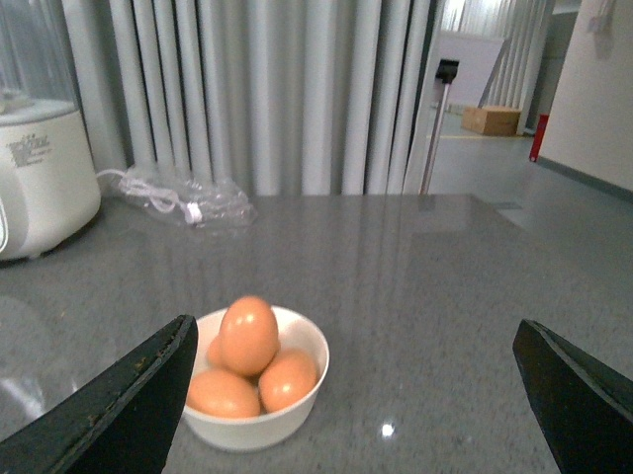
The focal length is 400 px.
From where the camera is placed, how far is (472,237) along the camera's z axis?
1.978 feet

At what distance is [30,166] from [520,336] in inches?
20.55

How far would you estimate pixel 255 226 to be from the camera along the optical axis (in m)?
0.614

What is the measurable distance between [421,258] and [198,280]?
29.3 centimetres

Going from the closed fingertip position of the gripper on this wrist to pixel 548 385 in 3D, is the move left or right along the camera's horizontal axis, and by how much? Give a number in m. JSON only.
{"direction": "right", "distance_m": 0.044}

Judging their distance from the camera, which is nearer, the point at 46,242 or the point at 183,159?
the point at 46,242

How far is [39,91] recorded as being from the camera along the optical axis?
0.560m

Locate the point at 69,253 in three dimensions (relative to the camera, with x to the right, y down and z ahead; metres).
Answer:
(-0.324, 0.015, 0.511)

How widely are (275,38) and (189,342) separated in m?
0.651

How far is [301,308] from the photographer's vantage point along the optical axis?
1.388 feet

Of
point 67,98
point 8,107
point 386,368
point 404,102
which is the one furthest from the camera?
point 404,102

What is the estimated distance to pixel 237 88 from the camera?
2.203 feet

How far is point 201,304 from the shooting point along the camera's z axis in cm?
42.2

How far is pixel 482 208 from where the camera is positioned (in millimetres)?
712

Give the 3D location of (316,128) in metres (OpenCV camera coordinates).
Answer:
(-0.002, -0.204, 0.711)

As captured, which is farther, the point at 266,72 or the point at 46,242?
the point at 266,72

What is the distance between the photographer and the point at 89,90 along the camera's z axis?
24.04 inches

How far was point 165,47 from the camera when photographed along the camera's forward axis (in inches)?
23.62

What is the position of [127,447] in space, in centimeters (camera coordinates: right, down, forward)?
(-3.5, 3.8, 7.2)

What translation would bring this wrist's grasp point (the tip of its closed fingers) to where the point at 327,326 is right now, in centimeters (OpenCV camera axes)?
(0.3, 6.3, 29.6)

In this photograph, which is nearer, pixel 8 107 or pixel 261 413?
pixel 261 413

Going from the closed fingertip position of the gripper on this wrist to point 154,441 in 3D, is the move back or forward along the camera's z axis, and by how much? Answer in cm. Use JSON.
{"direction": "back", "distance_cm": 1.9}

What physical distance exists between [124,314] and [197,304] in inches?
2.86

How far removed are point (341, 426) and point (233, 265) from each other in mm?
269

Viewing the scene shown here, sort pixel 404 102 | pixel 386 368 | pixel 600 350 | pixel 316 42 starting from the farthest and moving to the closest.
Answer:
pixel 404 102 → pixel 316 42 → pixel 600 350 → pixel 386 368

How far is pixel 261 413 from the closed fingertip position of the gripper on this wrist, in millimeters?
204

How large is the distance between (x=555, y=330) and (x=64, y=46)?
754mm
